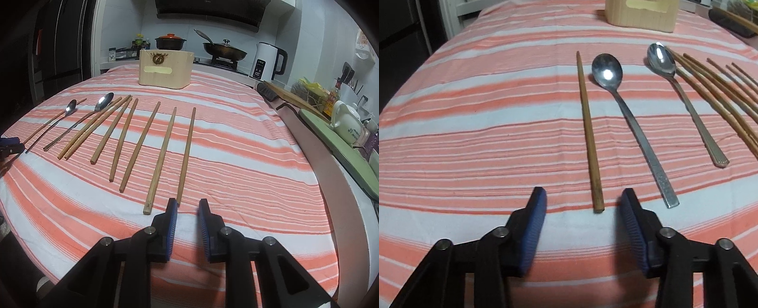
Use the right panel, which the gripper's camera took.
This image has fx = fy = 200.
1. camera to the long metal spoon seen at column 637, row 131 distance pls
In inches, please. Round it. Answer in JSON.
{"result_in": 6}
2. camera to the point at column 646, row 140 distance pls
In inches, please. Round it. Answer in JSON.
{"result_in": 6}
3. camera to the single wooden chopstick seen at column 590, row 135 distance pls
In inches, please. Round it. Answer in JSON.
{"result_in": 6}
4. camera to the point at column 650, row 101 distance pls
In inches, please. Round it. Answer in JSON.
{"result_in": 7}
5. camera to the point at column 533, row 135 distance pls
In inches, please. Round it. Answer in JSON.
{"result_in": 6}
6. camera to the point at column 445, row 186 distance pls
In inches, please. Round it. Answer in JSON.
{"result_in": 5}
